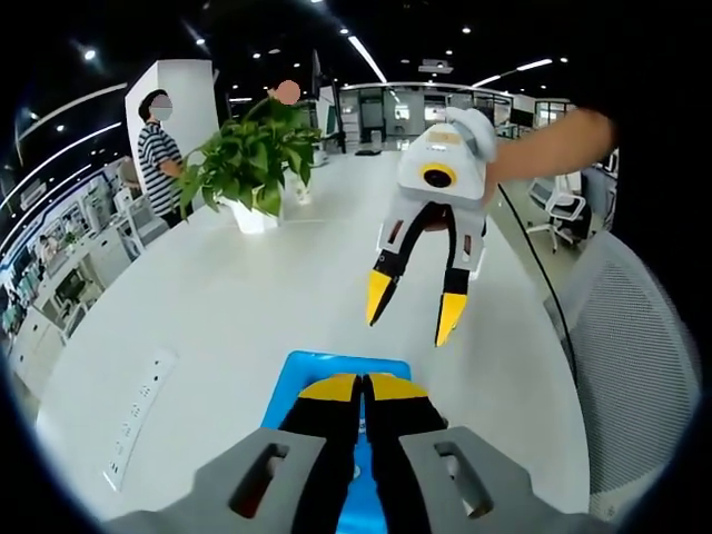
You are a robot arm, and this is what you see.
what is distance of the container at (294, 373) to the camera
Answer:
21.7 centimeters.
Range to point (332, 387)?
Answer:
9.1 centimeters.
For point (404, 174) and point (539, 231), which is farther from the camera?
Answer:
Point (539, 231).
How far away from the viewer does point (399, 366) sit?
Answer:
20.1 centimeters.
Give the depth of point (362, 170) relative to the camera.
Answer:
104.4 centimeters.
